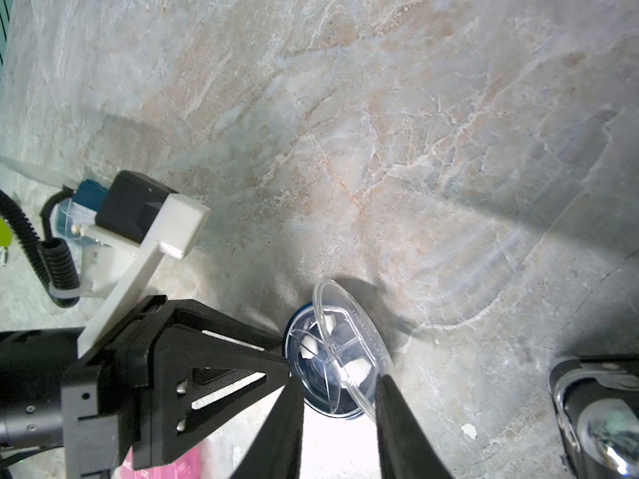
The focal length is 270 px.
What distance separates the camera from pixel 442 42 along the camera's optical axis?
0.170 m

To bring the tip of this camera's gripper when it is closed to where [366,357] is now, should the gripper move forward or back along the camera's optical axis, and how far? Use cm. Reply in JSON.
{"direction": "forward", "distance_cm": 8.5}

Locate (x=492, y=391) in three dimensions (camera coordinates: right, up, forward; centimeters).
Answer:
(10.1, -8.3, 15.4)

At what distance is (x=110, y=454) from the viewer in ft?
0.423

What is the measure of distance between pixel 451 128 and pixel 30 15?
0.660m

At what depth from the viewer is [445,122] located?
0.553 ft

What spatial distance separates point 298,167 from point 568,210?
0.568 ft

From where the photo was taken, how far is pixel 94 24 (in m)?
0.355

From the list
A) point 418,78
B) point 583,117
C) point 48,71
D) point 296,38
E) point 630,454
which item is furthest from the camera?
point 48,71

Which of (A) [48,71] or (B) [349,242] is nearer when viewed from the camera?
(B) [349,242]

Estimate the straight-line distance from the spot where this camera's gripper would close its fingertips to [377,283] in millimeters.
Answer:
99

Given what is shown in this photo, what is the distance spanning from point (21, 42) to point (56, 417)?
1.993 ft

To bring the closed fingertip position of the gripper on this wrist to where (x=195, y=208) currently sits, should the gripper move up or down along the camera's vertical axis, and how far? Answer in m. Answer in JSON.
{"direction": "up", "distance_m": 0.066}

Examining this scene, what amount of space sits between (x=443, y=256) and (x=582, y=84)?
11.2cm

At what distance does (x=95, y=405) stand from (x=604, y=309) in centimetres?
25.0

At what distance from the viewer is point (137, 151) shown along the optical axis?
308 mm

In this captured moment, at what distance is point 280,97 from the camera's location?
224 millimetres

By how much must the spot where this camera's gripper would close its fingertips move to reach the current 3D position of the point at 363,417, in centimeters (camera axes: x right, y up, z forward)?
(0.7, 0.5, -2.3)

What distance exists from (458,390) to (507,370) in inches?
1.18

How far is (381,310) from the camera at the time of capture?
0.183 metres

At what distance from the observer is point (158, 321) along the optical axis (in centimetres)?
16.2

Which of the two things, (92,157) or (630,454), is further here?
(92,157)

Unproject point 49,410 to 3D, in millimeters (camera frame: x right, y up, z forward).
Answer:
(-130, -77, 136)

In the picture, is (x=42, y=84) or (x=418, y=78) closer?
(x=418, y=78)

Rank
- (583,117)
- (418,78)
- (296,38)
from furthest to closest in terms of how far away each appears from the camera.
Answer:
1. (296,38)
2. (418,78)
3. (583,117)

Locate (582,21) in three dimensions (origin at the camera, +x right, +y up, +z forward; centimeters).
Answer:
(14.3, 11.1, 13.9)

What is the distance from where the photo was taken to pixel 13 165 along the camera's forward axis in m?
0.447
